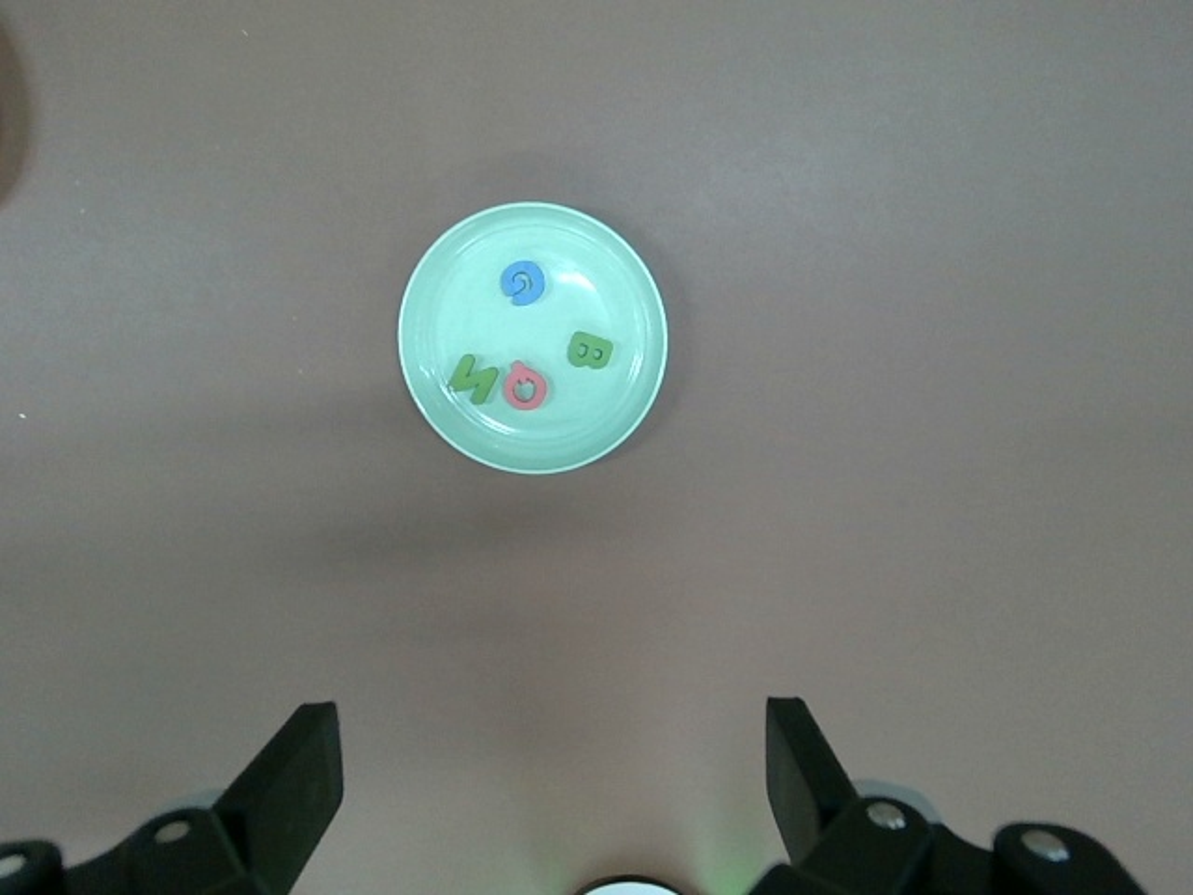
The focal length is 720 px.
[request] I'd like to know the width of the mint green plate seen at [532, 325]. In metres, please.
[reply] Looks like 0.196 m.
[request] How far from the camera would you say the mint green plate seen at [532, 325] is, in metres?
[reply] I'd estimate 0.547 m.
